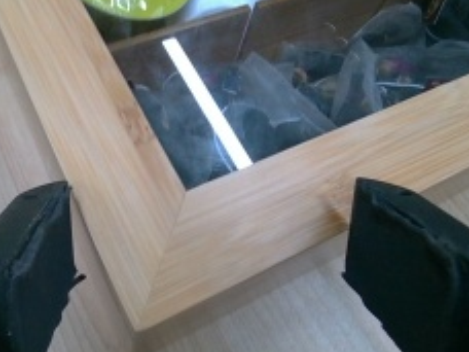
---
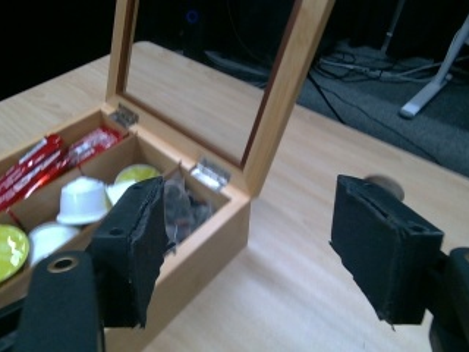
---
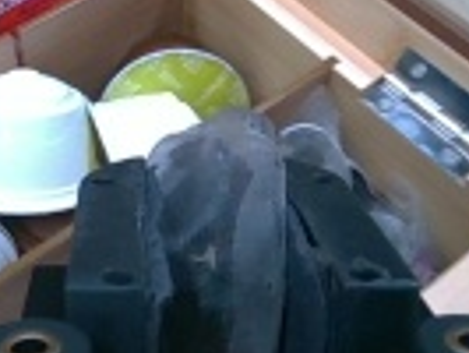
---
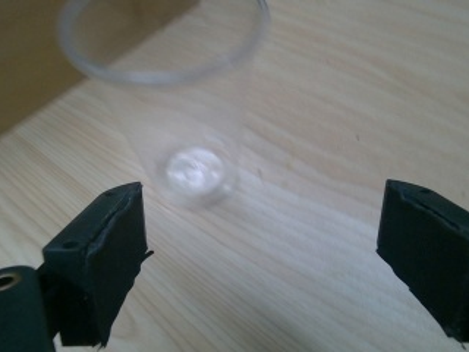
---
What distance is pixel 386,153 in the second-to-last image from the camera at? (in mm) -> 234 mm from the camera.
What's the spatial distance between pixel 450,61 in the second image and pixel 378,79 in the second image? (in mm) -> Approximately 332 mm.
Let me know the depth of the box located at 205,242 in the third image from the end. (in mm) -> I'd say 252 mm.
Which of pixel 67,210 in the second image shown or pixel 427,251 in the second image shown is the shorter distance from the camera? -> Pixel 427,251 in the second image shown sits closer.
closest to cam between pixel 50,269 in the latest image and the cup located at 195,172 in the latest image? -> It looks like pixel 50,269 in the latest image is nearer.
